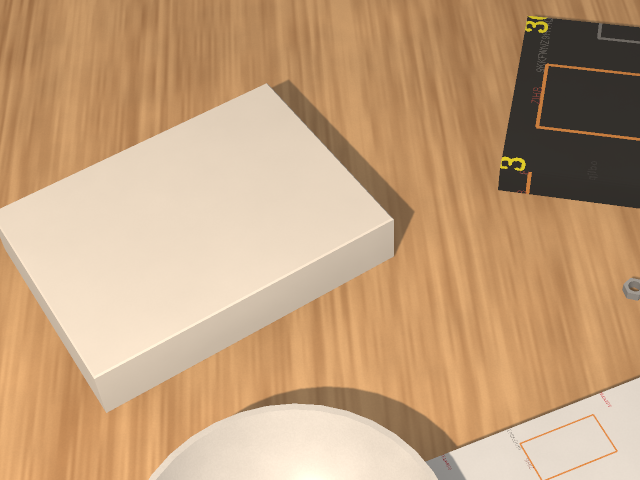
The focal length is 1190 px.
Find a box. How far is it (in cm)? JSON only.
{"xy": [192, 242], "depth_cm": 59.0}
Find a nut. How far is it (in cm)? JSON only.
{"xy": [629, 292], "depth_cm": 58.8}
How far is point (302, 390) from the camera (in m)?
0.567
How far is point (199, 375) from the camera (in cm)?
57.6
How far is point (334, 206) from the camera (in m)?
0.600
